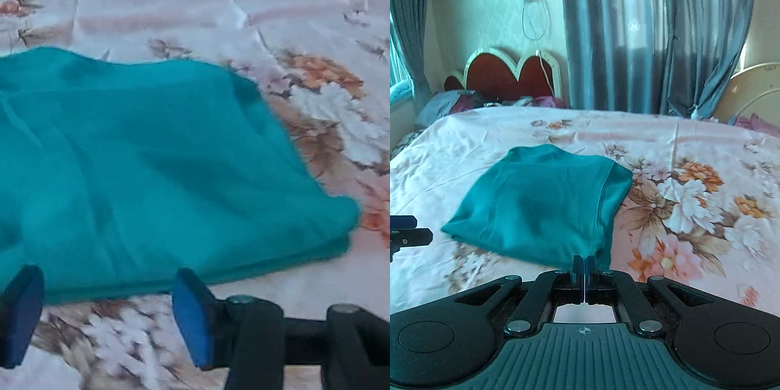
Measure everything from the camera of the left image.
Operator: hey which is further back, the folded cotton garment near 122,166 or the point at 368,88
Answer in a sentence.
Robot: In this photo, of the folded cotton garment near 122,166 and the point at 368,88, the more distant one is the point at 368,88.
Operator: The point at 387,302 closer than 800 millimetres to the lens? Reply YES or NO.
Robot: YES.
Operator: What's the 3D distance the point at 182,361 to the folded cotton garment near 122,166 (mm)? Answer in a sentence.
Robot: A string stretched from the point at 182,361 to the folded cotton garment near 122,166 would measure 125 millimetres.
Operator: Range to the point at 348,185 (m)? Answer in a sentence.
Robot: Seen from the camera, the point at 348,185 lies at a depth of 0.39 metres.
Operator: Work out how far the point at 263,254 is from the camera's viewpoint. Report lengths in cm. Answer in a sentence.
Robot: The point at 263,254 sits 29 centimetres from the camera.
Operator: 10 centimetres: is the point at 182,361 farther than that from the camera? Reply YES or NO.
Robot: YES.
